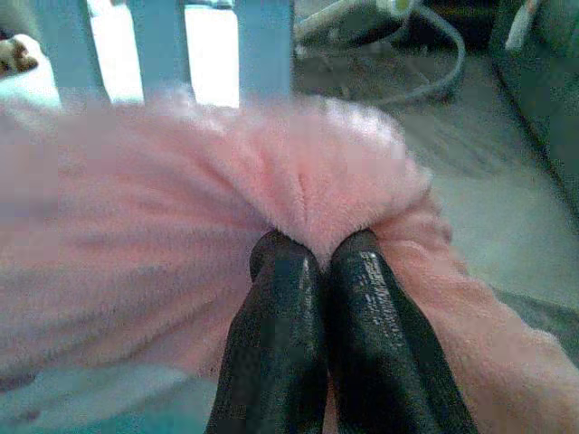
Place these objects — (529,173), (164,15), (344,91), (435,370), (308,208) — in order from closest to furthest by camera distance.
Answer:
(435,370), (308,208), (164,15), (529,173), (344,91)

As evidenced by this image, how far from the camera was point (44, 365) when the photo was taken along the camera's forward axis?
99 mm

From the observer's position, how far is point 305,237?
0.08 meters

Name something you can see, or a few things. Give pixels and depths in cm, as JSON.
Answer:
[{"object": "plush", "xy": [182, 235], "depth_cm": 10.3}]

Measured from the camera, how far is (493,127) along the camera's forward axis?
1013 mm

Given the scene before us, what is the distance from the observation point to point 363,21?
1.03 m

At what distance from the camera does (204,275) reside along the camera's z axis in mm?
101

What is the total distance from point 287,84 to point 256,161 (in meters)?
0.22

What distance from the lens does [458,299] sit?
0.10 meters

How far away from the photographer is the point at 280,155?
10.4cm

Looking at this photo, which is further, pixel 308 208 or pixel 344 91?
pixel 344 91

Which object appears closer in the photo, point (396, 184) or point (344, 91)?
point (396, 184)

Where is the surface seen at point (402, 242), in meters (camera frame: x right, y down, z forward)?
(0.032, 0.008, 0.102)

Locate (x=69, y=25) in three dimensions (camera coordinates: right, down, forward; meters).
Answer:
(-0.187, -0.161, 0.313)

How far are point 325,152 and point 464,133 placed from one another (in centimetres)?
102.1

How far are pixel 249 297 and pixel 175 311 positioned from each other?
0.04 m

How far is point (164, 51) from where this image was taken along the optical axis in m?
0.31

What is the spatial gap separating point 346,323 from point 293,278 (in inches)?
0.48
